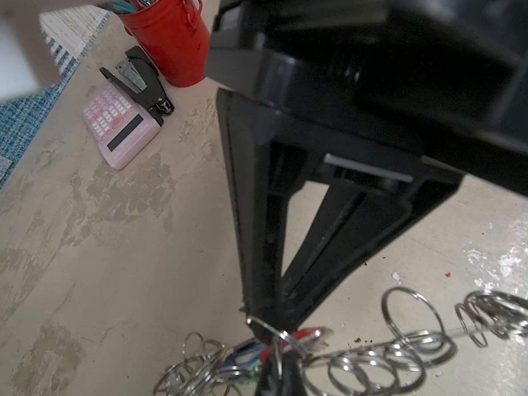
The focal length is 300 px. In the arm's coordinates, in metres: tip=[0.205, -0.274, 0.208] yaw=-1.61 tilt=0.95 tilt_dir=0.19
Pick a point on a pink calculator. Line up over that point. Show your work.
Pink calculator: at (121, 126)
Spot straight below the gripper: (341, 356)
Offset right in the picture ~ -0.280 m
Offset up in the picture ~ 0.277 m
Picture right, in the arm's axes = (cos(yaw), sin(yaw)) = (cos(-1.61), sin(-1.61)) = (-0.039, -0.999)
Picture up, in the arm's axes = (-sin(yaw), cos(yaw)) = (0.999, -0.039)
Move = offset right * picture right + offset up * picture up = -0.280 * (-0.039, -0.999) + 0.277 * (0.999, -0.039) = (0.288, 0.269) m
Target = tip + move = (0.205, -0.274) + (0.288, 0.269) = (0.493, -0.005) m
Length of the move = sqrt(0.288**2 + 0.269**2) = 0.394 m
Lined up before moving (within 0.02 m)? 0.394 >= 0.02, so no
